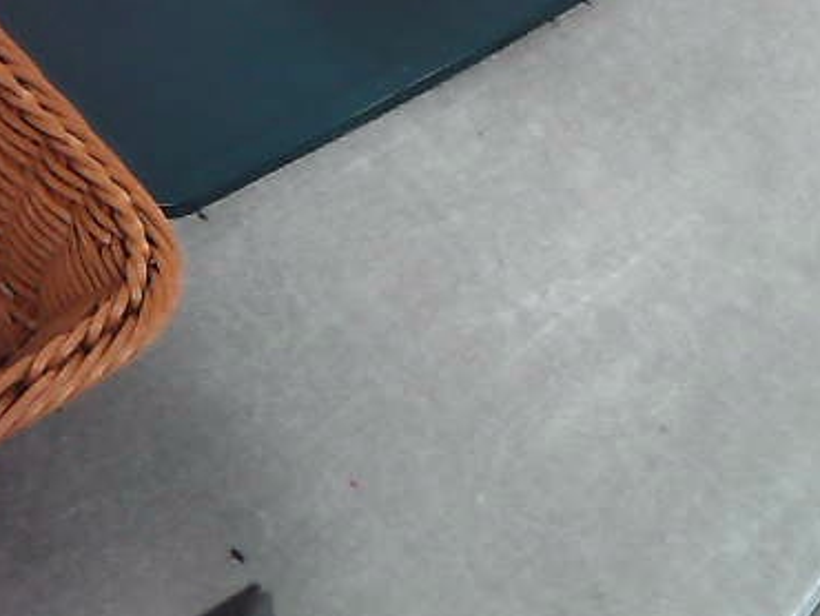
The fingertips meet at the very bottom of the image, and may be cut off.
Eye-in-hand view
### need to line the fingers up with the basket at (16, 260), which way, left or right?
left

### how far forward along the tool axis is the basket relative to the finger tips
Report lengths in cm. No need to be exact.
20

